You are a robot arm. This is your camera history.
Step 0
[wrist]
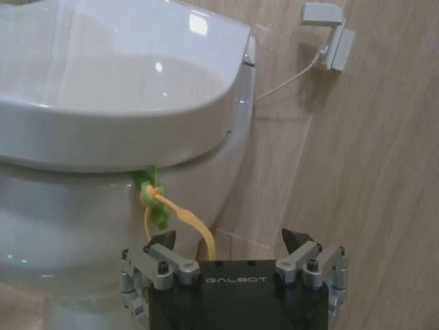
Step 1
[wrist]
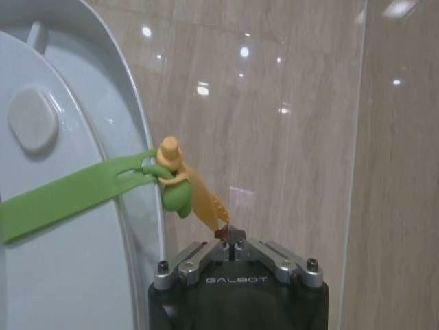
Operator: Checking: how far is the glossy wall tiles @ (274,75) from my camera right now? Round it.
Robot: Somewhere near 53 cm.
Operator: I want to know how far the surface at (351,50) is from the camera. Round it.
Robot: The surface at (351,50) sits about 54 cm away.
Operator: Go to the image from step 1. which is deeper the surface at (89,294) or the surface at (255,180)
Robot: the surface at (255,180)
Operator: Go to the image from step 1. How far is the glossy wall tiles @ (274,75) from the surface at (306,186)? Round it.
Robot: Roughly 21 cm.
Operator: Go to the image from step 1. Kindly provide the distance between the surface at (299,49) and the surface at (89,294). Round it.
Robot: They're about 56 cm apart.
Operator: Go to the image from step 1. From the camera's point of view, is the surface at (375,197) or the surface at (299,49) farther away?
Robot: The surface at (299,49), I'd say.
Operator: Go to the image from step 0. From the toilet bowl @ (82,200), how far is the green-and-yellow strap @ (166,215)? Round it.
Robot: Close to 7 cm.
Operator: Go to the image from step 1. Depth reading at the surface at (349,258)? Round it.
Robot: Somewhere near 49 cm.
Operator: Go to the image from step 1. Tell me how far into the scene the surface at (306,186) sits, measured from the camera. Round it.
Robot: Around 52 cm.
